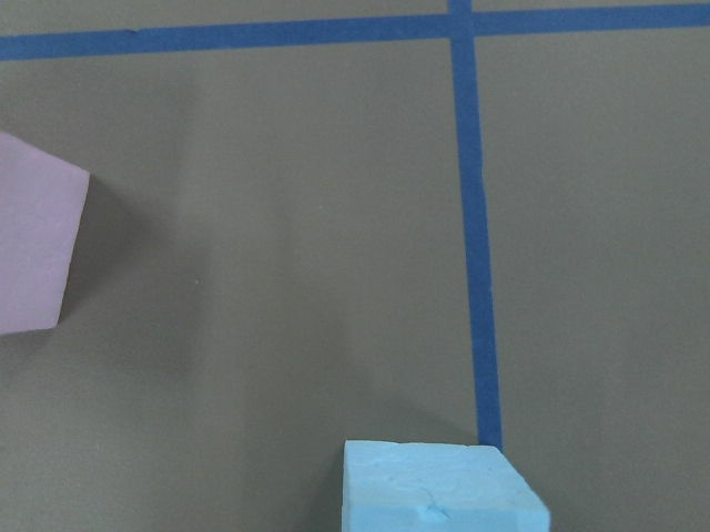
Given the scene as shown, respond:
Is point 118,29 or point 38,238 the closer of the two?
point 38,238

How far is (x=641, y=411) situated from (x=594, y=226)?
0.08 metres

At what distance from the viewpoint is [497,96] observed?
8.45 inches

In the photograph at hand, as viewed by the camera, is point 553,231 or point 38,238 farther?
point 553,231

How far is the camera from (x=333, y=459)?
210 mm

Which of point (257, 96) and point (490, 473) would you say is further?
point (257, 96)

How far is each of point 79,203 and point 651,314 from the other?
0.781ft

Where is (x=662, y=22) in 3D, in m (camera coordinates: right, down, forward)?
(0.131, -0.105, 0.218)

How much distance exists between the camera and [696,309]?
21.8 cm

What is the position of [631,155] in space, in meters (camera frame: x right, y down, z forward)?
(0.117, -0.048, 0.217)

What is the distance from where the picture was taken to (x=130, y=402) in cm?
20.6

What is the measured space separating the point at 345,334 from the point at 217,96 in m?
0.11

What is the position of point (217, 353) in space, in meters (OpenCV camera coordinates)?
(-0.055, 0.034, 0.208)

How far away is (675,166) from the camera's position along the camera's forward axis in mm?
218

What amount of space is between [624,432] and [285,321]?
149 mm

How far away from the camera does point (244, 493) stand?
20.8cm

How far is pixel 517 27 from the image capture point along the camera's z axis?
21.5cm

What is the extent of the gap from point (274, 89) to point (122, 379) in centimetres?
13.2

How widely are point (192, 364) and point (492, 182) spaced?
14.4cm

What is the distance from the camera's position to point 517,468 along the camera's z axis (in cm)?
21.4

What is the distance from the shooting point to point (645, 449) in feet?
0.71
